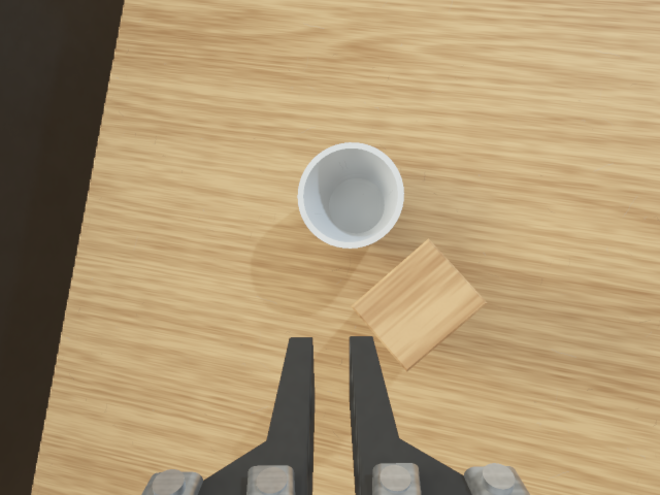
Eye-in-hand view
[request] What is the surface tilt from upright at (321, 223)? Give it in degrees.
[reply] 12 deg
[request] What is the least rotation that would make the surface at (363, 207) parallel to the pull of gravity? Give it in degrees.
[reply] 90 deg
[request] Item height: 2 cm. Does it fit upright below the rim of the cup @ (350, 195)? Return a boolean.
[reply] True
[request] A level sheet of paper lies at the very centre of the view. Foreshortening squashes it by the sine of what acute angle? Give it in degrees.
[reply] 81 deg
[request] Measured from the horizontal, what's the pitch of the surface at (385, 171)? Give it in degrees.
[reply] 78 deg
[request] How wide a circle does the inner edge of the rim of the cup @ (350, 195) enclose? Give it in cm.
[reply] 5 cm
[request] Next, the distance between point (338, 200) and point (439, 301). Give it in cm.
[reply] 11 cm
